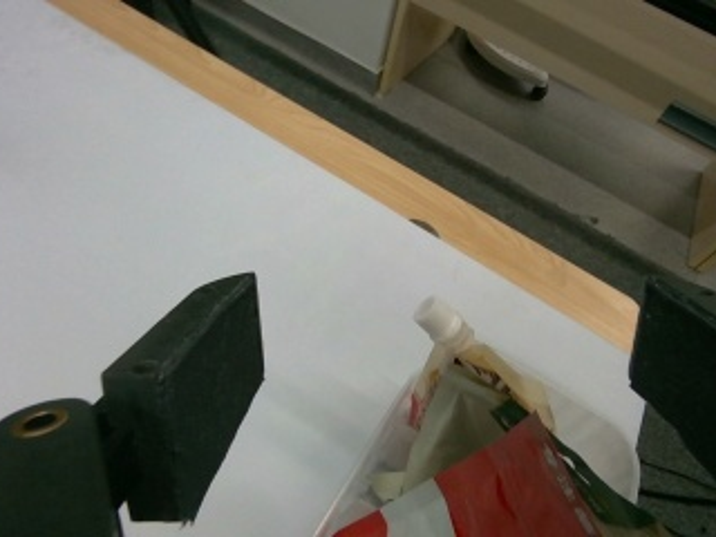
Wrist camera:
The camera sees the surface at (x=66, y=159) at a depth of 17.8 inches.
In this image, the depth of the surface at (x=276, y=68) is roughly 64.4 inches.
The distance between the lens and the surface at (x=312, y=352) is 15.0 inches.
